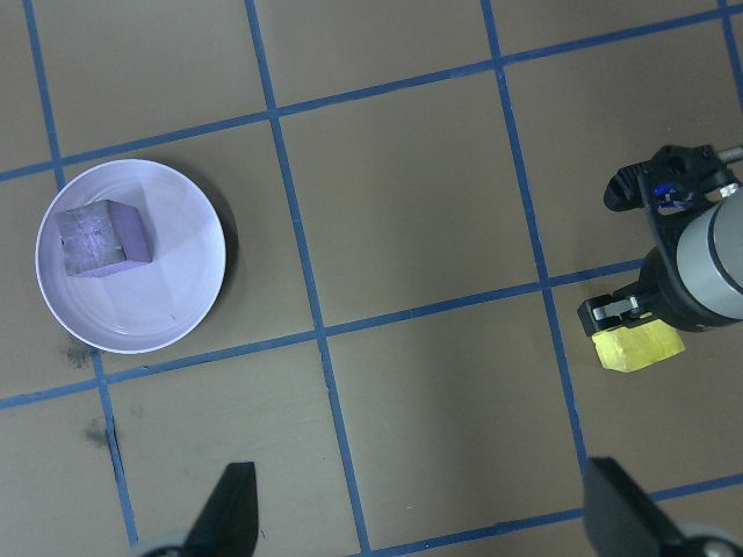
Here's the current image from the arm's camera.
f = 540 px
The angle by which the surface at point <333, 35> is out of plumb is 90°.
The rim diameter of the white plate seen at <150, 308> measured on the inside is 184 mm.
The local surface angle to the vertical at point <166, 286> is 89°.
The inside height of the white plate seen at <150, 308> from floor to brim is 22 mm.
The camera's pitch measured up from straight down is 3°.
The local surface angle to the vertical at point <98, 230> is 88°.
